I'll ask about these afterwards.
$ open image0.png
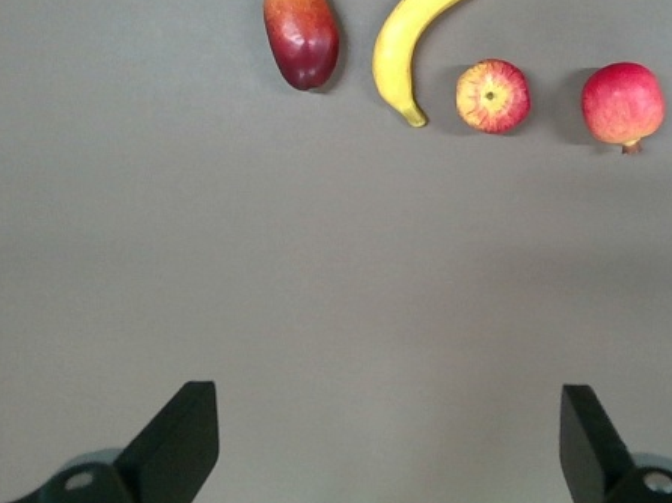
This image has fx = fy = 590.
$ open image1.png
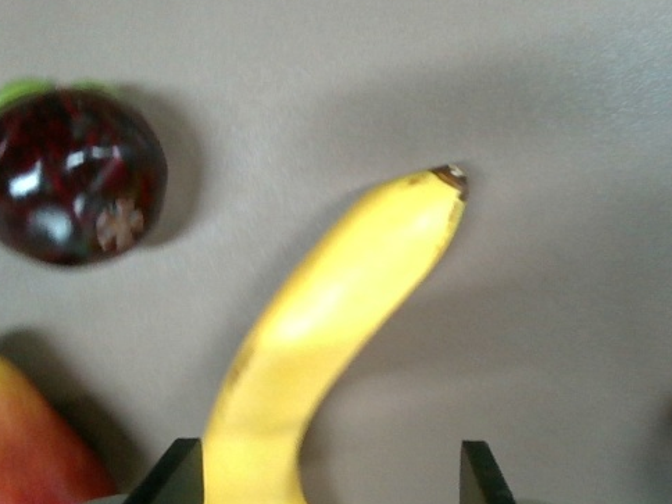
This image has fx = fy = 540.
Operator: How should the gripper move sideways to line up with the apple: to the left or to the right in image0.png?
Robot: Right
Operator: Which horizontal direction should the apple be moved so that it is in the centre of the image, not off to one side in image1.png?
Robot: Right
